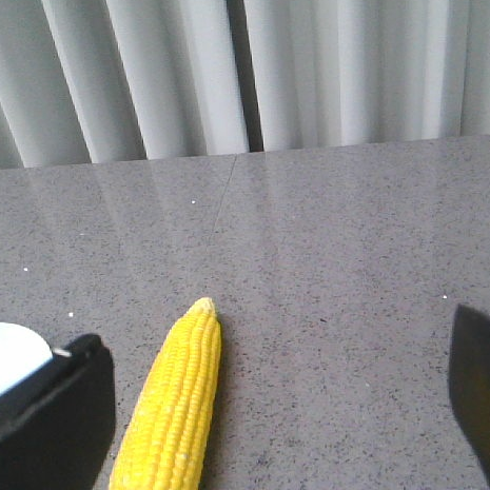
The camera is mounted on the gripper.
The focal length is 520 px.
Q: Measured only along the gripper's pointing direction, how far away from the fingertips is the corn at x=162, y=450? Use a full sentence.
A: The forward offset of the corn from the gripper's fingertips along the approach axis is 13.5 cm.
Q: Determine the lateral and vertical displacement of the end effector required to align it with the corn in the gripper's frame. Use a full sentence.
A: Depth aside, aligning with the corn needs a move of 6.8 cm to the left and 15.4 cm down.
